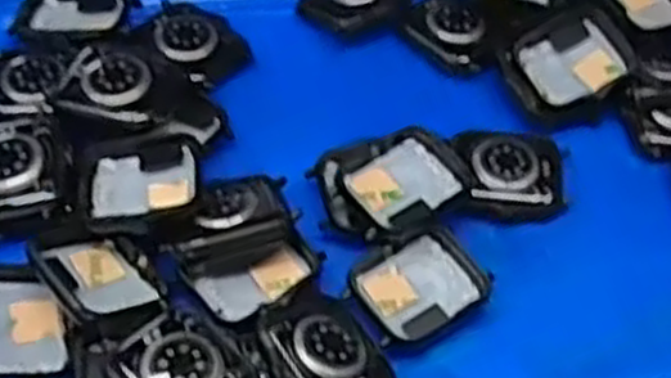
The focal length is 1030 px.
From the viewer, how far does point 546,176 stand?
1.240 feet

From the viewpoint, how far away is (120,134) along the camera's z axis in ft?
1.223

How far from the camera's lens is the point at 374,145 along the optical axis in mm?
373

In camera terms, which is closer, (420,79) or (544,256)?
(544,256)

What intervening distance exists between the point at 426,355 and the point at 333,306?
0.035m

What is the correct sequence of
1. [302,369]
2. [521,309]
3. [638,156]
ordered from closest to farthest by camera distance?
[302,369]
[521,309]
[638,156]

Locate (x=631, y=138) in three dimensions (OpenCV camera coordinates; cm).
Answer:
(11.6, -2.0, 40.1)

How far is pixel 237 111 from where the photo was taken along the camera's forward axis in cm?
39.6

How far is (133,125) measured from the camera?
37.2 cm

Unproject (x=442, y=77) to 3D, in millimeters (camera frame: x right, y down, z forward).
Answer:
(43, -45, 413)

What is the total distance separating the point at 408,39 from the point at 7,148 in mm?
165

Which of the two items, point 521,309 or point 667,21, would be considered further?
point 667,21

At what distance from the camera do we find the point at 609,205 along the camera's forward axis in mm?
380

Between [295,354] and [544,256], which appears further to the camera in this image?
[544,256]

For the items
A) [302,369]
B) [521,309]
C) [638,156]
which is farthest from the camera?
[638,156]

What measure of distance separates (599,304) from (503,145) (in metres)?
0.068

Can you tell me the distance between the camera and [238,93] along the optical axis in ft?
1.316

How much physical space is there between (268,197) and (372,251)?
42mm

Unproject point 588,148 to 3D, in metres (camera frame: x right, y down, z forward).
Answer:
(0.097, -0.016, 0.395)

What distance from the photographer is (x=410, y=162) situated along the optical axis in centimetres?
37.3

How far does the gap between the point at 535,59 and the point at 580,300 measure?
0.106m

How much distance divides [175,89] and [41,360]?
114mm

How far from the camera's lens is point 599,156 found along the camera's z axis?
394 millimetres
